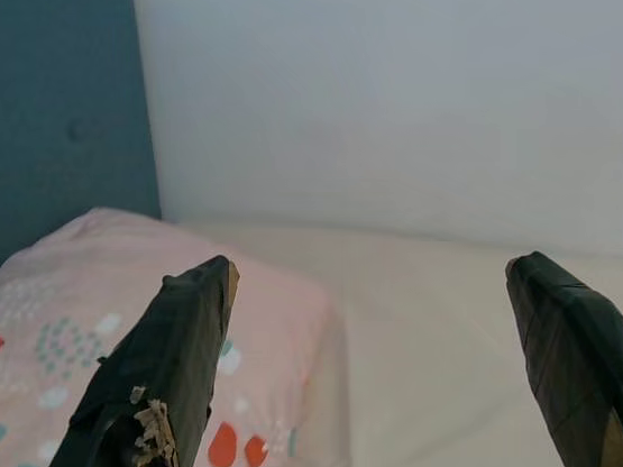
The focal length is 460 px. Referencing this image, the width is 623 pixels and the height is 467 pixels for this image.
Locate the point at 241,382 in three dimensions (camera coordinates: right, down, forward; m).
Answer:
(-0.064, 0.137, 0.433)

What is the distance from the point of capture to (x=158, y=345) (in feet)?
0.235

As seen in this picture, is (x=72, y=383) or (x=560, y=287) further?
(x=72, y=383)

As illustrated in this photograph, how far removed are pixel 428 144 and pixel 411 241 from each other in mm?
197

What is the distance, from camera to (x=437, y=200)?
34.43 inches

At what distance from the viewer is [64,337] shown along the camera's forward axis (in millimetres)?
401

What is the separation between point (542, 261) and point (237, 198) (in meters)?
0.860

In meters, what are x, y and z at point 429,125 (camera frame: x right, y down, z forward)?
(0.210, -0.193, 0.815)

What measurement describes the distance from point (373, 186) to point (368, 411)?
0.436 meters

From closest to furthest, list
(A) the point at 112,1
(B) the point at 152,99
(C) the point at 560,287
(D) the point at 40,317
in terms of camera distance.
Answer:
(C) the point at 560,287, (D) the point at 40,317, (A) the point at 112,1, (B) the point at 152,99

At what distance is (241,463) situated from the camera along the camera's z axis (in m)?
0.383

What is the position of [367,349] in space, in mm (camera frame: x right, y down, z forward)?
(81, 168, 674)

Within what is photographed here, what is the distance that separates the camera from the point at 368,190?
2.904 ft

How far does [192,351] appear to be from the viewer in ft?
0.256

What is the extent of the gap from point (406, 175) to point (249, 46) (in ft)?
1.195

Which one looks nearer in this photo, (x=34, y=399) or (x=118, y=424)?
(x=118, y=424)

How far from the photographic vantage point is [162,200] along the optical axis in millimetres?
939

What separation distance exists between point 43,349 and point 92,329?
0.131 feet

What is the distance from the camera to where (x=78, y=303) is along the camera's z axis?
435 mm

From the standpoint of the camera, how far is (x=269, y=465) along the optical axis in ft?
1.345

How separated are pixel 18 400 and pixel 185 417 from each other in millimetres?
345

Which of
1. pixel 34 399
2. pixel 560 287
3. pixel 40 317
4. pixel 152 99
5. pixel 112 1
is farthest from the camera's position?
pixel 152 99

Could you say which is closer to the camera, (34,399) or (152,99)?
(34,399)
